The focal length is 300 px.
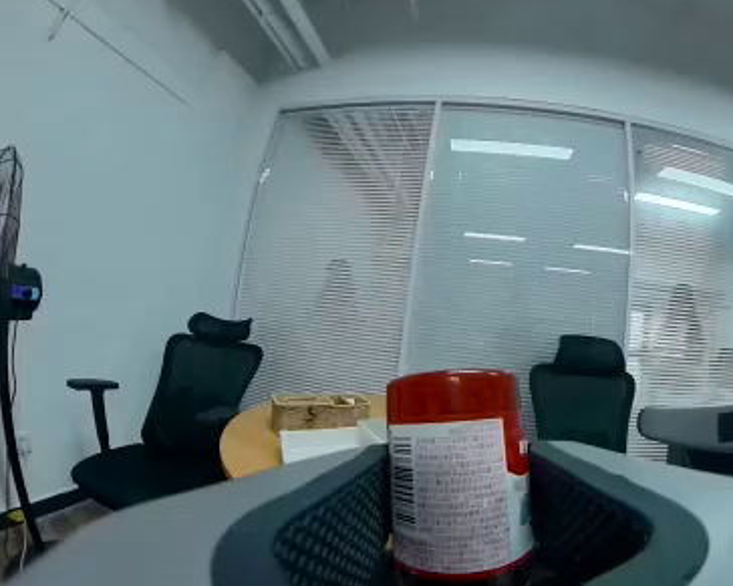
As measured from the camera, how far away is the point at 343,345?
154.3 centimetres

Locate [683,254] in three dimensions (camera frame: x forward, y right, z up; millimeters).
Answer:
(965, 1524, 207)

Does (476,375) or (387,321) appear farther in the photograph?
(387,321)

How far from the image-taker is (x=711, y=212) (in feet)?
2.975

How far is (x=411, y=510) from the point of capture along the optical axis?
7.5 cm

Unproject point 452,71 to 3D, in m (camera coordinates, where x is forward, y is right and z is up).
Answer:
(1.496, 0.425, 1.301)

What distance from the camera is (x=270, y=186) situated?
1834 mm

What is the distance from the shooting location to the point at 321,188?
1.702m

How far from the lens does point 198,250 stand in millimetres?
1643

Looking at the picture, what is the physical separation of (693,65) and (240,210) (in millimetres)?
3087

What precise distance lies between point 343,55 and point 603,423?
100.74 inches

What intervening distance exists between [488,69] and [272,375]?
2.107 metres

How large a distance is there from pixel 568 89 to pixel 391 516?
6.534ft

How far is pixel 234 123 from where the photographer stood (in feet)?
5.821

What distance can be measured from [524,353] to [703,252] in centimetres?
112.0

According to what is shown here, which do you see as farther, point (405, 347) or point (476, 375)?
point (405, 347)

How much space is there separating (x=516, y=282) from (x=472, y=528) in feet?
4.526

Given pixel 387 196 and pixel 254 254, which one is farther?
pixel 254 254

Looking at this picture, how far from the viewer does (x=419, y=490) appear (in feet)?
0.244

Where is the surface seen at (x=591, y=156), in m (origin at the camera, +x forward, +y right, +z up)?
(1.188, 1.099, 0.728)

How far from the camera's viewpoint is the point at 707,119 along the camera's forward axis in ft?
3.012
